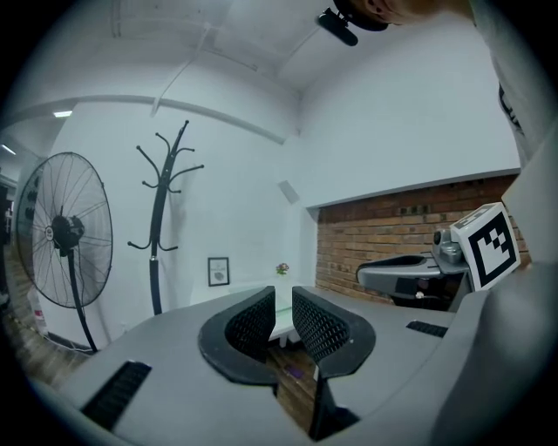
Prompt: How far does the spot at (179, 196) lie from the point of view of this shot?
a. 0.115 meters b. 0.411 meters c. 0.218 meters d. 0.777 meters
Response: d

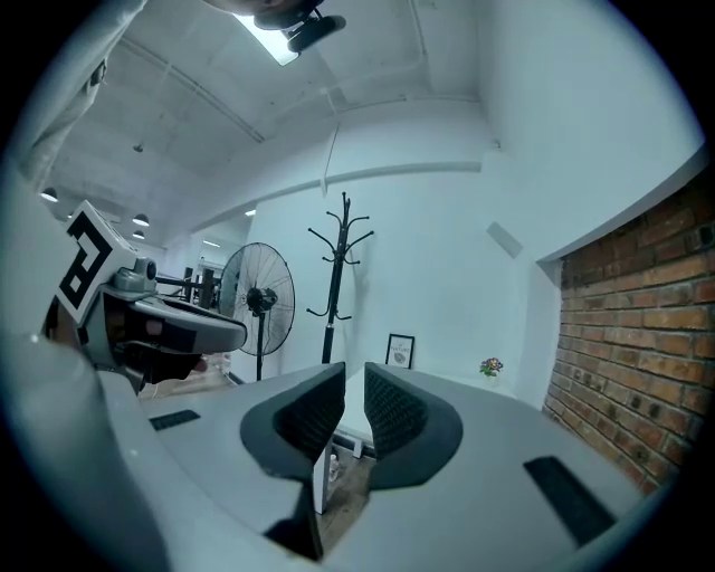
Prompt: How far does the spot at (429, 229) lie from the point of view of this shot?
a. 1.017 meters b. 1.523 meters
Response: a

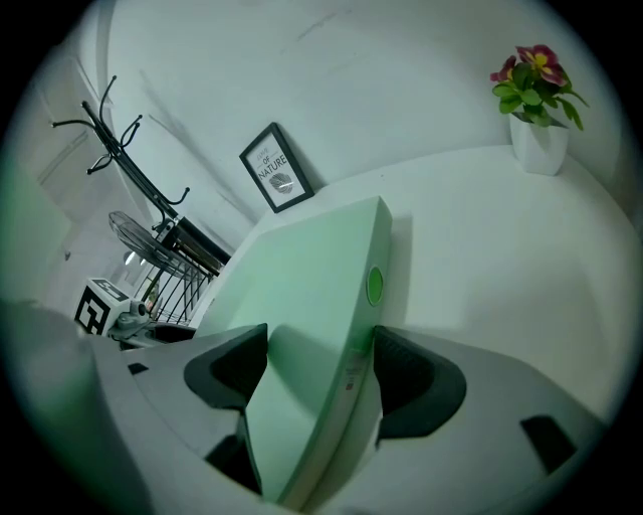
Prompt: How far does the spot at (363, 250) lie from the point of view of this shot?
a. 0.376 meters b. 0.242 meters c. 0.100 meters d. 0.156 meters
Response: c

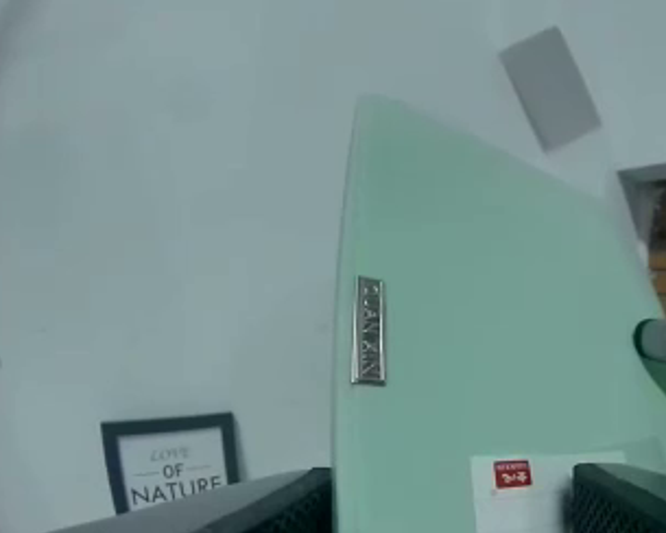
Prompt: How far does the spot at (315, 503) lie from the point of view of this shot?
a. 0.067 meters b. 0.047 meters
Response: a

